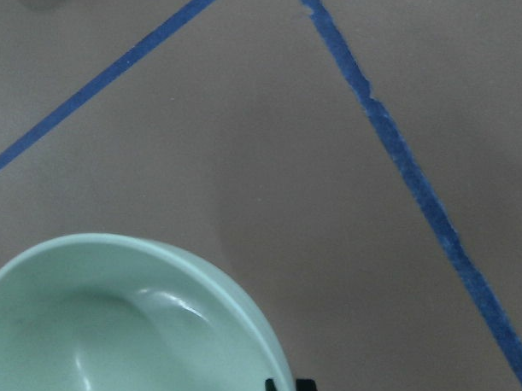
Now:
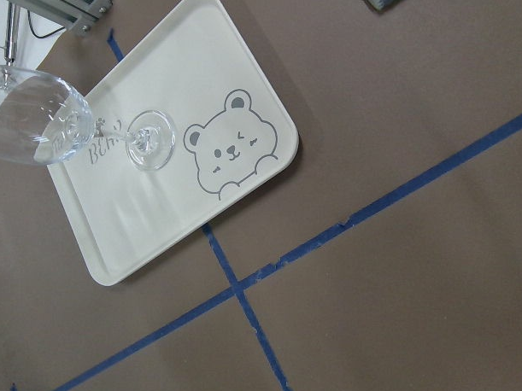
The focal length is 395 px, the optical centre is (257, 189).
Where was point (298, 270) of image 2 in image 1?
out of view
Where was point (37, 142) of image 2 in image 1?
out of view
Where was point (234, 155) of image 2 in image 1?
out of view
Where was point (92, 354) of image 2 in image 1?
[6, 125]
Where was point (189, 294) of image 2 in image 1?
out of view
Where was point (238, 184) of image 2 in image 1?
out of view
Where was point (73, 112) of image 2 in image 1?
out of view
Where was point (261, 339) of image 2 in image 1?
[323, 20]
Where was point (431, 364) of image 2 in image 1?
out of view
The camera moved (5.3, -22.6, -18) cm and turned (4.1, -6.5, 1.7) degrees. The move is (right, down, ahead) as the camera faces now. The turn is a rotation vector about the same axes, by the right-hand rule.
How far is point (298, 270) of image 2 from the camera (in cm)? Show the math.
Same point in image 1: out of view, so can't triangulate
Depth by eye ~ 37.7 cm
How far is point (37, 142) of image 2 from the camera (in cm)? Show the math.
Same point in image 1: out of view, so can't triangulate
Depth by eye ~ 31.8 cm
